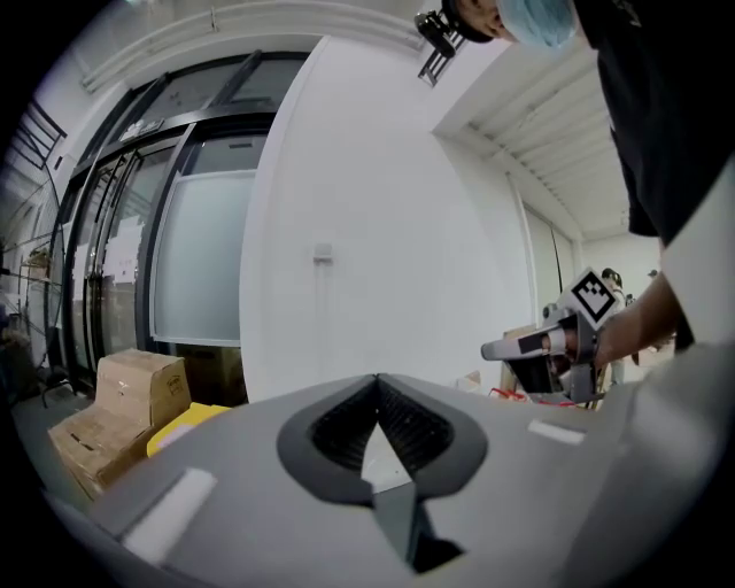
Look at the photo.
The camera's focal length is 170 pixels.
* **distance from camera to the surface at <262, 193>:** 71.2 cm
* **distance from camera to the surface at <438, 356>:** 95.5 cm
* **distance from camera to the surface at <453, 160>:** 123.3 cm
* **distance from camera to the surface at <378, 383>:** 10.1 cm
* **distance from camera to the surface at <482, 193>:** 131.8 cm
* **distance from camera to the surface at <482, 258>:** 118.9 cm
